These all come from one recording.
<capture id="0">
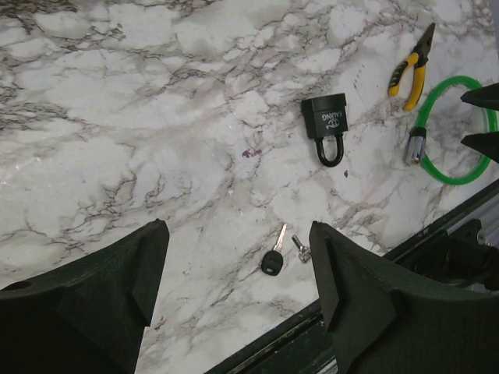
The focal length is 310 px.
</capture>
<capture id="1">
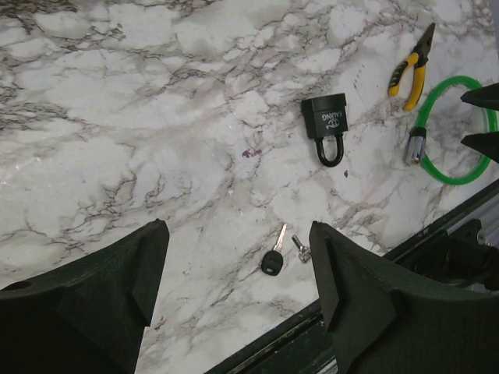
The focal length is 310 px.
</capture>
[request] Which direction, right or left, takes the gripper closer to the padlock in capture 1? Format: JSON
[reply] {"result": "right"}
